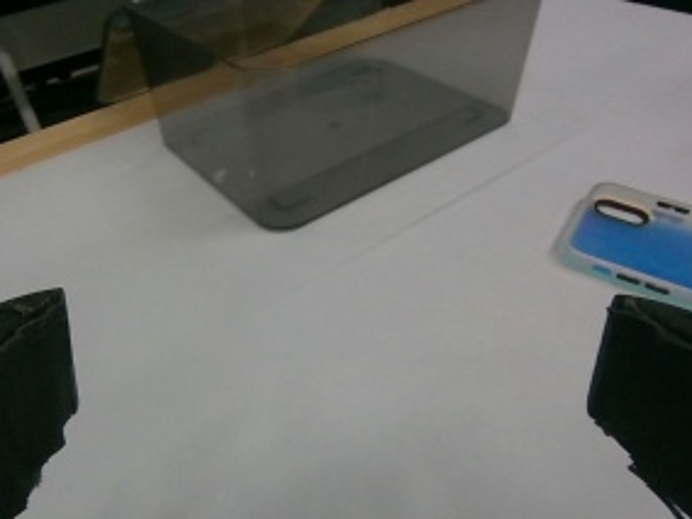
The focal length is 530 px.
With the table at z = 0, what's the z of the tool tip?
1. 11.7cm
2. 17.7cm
1
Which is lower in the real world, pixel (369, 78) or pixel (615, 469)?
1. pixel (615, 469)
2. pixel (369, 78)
1
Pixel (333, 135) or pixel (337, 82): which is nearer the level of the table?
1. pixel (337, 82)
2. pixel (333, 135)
2
